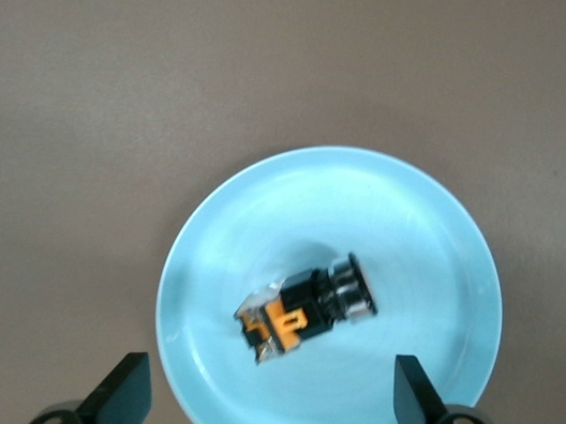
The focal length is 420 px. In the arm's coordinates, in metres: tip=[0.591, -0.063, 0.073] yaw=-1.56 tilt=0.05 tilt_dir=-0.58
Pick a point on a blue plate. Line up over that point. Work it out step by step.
Blue plate: pixel (310, 409)
Spot straight below the gripper: (275, 341)
Offset right in the picture ≈ 0.017 m
Offset up in the picture ≈ -0.053 m
Picture right, in the arm's axes = (cos(yaw), sin(yaw)) = (cos(-1.56), sin(-1.56)) = (0.011, -1.000)
Picture up, in the arm's axes = (-sin(yaw), cos(yaw)) = (1.000, 0.011)
Move = offset right × picture right + offset up × picture up = 0.017 × (0.011, -1.000) + (-0.053) × (1.000, 0.011) = (-0.053, -0.018) m
Target = tip + move = (0.591, -0.063) + (-0.053, -0.018) = (0.538, -0.081) m
Distance to move = √((-0.053)² + (-0.018)²) = 0.056 m
Lined up to begin with (within 0.02 m)? 0.056 ≥ 0.02, so no
